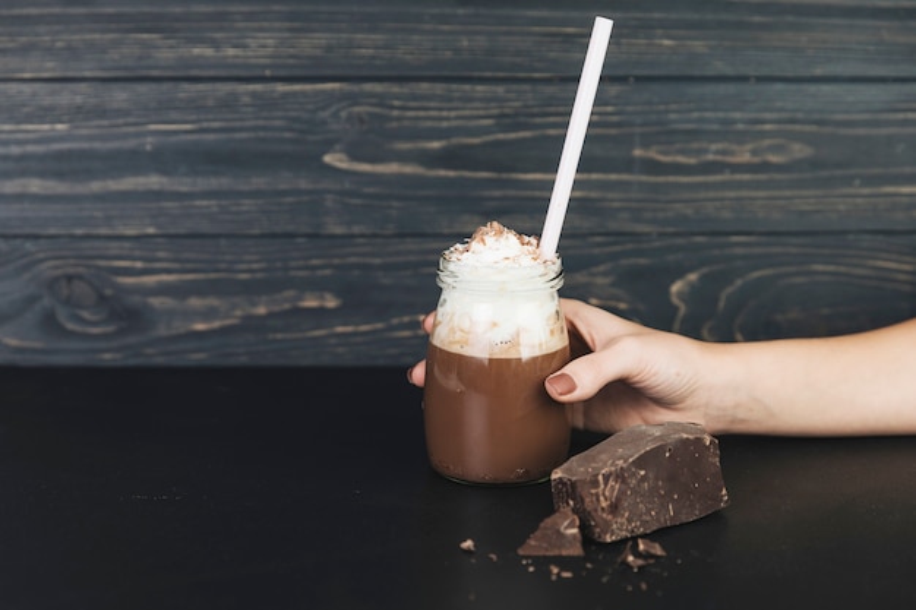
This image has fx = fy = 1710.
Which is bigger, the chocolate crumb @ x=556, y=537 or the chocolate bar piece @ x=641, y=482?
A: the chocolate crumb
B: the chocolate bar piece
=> B: the chocolate bar piece
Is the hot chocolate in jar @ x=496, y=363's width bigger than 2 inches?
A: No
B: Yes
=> B: Yes
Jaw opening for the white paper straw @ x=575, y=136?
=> 0.4 inches
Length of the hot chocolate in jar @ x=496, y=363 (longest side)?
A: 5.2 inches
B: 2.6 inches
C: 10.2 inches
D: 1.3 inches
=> A: 5.2 inches
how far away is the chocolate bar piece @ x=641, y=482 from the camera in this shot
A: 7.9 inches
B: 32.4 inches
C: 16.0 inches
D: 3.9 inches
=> B: 32.4 inches
